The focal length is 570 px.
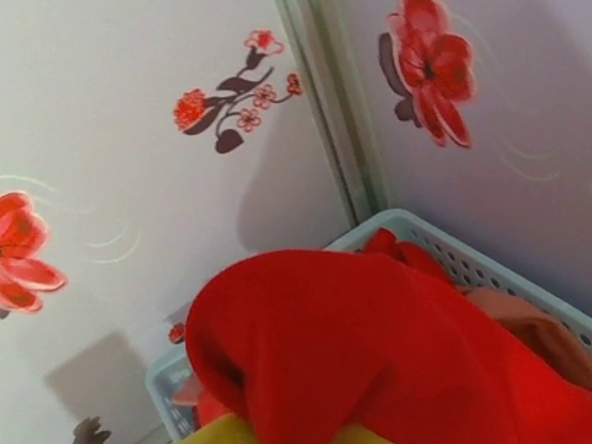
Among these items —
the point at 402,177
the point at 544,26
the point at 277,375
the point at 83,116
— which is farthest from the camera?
the point at 402,177

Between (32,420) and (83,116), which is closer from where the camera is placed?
(83,116)

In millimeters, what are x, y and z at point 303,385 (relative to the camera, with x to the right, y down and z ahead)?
(1, 23, 79)

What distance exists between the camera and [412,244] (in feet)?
1.553

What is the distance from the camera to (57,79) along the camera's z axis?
0.362 m

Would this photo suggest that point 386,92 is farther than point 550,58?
Yes

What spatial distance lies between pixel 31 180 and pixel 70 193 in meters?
0.028

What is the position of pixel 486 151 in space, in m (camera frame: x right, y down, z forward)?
(0.126, -0.047, 0.380)

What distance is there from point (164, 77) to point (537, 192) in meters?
0.263

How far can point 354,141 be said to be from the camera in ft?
1.579

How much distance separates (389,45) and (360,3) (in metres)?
0.035

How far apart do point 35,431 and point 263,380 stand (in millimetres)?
445

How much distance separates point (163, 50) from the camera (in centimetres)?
39.3

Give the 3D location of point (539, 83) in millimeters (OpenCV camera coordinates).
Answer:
(133, -76, 314)

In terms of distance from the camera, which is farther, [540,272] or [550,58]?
[540,272]

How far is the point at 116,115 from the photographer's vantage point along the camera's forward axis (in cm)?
39.2

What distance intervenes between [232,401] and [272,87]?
38.7cm

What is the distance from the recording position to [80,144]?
1.266ft

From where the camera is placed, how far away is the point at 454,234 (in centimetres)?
46.5

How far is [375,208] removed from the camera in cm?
52.4

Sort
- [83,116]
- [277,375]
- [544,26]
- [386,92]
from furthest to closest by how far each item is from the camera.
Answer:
1. [386,92]
2. [83,116]
3. [544,26]
4. [277,375]

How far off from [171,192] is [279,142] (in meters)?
0.099

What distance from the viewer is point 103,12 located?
363 millimetres
